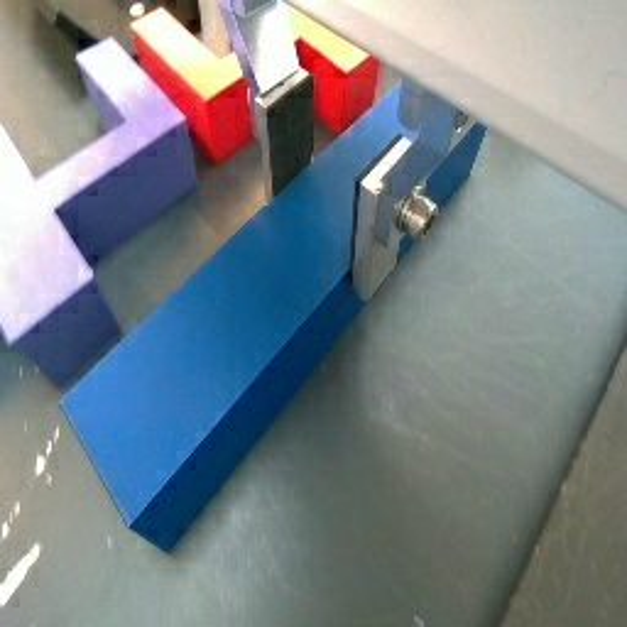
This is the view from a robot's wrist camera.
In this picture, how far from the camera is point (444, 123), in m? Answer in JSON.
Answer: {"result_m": 0.107}
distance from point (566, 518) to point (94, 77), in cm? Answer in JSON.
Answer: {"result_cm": 23.9}
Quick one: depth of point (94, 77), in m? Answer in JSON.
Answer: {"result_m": 0.182}
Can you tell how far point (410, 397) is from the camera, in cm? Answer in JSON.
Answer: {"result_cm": 15.4}
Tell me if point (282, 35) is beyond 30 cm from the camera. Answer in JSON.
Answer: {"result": false}
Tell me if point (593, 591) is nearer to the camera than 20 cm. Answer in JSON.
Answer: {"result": true}
